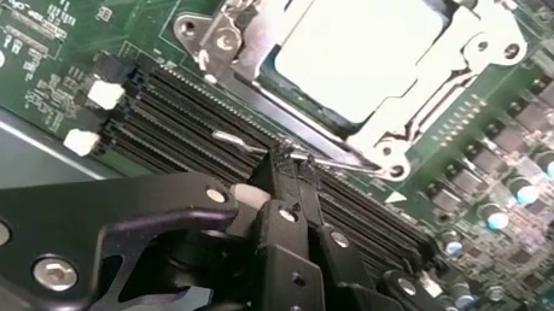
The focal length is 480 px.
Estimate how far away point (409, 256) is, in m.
0.204
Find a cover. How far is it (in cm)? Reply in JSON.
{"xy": [229, 29], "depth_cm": 15.3}
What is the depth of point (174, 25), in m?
0.158
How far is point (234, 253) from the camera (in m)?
0.113
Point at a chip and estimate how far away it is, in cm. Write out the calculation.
Position in the image: (361, 36)
Endpoints: (310, 6), (413, 79)
Apparent size = sqrt((413 - 310)^2 + (79 - 6)^2) = 126 px
Actual size ≈ 4.2 cm
Distance from the camera = focal length * actual size / apparent size = 480 * 4.2 / 126 = 16.0 cm
